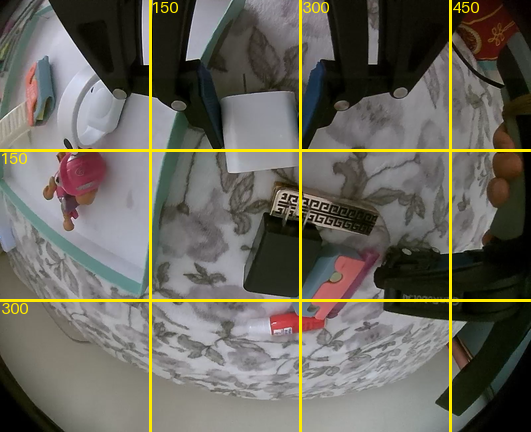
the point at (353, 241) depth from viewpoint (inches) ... 6.2
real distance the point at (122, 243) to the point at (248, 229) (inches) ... 4.5
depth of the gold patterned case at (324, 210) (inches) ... 5.2
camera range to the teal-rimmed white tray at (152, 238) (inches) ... 4.7
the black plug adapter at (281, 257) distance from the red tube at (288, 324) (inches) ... 3.6
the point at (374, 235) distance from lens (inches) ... 6.2
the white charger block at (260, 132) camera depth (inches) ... 4.0
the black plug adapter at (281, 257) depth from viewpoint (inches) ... 4.9
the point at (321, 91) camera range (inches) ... 2.7
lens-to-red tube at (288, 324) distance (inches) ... 6.5
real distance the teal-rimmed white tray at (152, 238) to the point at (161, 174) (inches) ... 1.8
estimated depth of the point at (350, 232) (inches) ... 6.1
